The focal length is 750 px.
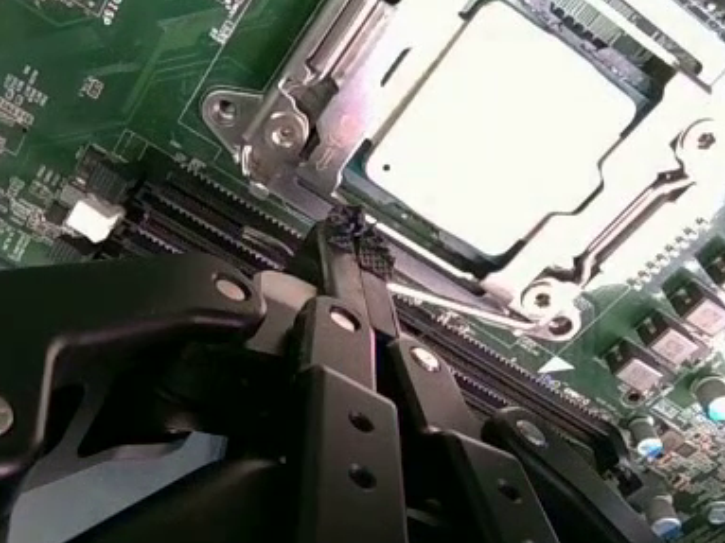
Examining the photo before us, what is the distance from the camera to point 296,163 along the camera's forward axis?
15.9 centimetres

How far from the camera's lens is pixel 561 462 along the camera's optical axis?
0.380 feet

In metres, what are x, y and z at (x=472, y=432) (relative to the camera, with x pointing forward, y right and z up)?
(0.114, 0.016, -0.024)

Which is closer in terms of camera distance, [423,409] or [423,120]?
[423,409]

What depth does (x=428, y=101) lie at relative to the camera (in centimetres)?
14.9

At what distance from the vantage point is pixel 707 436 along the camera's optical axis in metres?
0.206

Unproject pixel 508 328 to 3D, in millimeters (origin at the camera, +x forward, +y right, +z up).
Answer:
(186, 35, -14)

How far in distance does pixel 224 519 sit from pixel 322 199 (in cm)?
9.9

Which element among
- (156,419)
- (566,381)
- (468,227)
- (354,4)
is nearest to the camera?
(156,419)

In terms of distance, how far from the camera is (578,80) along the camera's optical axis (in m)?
0.148

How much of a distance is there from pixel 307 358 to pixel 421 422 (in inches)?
0.74

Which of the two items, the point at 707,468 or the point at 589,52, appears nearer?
the point at 589,52

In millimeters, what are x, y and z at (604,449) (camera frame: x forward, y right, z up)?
(197, 62, -46)

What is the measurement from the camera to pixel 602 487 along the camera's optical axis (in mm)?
113

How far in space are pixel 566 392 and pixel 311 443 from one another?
0.128m

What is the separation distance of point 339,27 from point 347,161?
27 millimetres

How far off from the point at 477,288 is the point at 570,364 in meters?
0.035

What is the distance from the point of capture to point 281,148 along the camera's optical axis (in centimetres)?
15.4

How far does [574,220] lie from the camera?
16.4 cm

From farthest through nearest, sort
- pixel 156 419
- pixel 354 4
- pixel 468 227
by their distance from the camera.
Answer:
pixel 468 227 > pixel 354 4 > pixel 156 419

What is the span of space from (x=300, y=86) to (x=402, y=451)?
0.078m

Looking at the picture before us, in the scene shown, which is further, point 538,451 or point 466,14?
point 466,14

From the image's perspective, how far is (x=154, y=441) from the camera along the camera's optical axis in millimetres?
102
